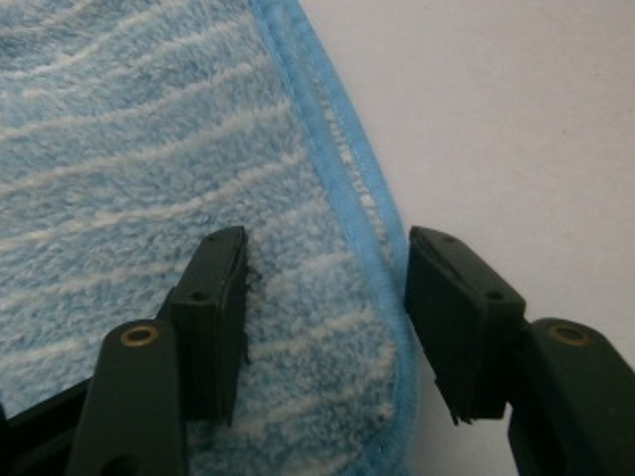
Q1. What distance is there between the blue striped microfibre cloth @ x=62, y=169 and point x=516, y=127? Report lengths in meters.
A1. 0.125

Q2. Could you check if point x=80, y=288 is closer to the camera than 0.04 m? (Y/N)
A2. N

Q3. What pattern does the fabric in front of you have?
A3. It has thin white stripes running across a light blue background.

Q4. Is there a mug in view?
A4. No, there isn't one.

Q5. Of the blue striped microfibre cloth @ x=62, y=169 and point x=528, y=363, which is a longer way from the camera?
A5. blue striped microfibre cloth @ x=62, y=169

Q6. Figure out whether point x=516, y=127 or point x=300, y=240 is nearer the camera.
A6. point x=300, y=240

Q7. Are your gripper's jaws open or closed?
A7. Open

